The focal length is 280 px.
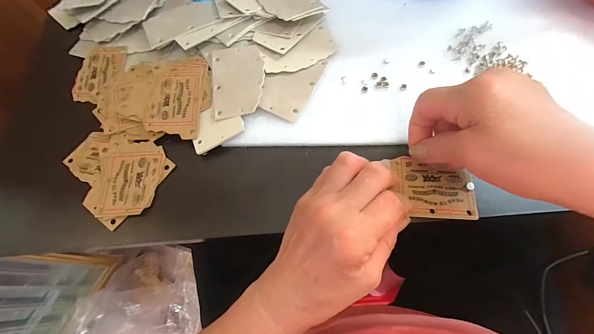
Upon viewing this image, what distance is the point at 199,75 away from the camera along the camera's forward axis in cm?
30.2

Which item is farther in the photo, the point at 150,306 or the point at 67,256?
the point at 150,306

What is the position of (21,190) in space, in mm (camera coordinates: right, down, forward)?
(-347, 30, 355)

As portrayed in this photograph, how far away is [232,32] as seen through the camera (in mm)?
310

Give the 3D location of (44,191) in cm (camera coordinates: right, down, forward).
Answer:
(-35.3, 3.4, 39.3)

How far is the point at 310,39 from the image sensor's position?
1.028ft

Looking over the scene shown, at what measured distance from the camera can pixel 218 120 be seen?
28.2 centimetres

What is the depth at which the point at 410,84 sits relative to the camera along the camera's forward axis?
0.29m

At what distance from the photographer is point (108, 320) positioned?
27.73 inches

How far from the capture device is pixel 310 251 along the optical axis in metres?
0.19

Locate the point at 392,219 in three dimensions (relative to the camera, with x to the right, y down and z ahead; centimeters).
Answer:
(6.6, 3.6, 19.3)

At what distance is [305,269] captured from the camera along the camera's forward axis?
19.2 centimetres

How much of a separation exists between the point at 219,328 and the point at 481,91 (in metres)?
0.24

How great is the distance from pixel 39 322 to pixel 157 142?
0.73 metres

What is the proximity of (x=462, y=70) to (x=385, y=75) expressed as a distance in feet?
0.26

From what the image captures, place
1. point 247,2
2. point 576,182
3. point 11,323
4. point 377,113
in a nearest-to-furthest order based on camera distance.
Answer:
point 576,182 < point 377,113 < point 247,2 < point 11,323

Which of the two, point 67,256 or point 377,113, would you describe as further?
point 67,256

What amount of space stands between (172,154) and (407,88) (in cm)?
24.6

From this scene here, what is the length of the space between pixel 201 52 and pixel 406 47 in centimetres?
22.8

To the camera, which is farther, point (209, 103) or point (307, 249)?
point (209, 103)

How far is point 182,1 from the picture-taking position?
0.34m

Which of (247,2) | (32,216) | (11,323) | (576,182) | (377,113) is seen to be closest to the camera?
(576,182)

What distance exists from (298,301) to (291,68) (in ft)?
0.73
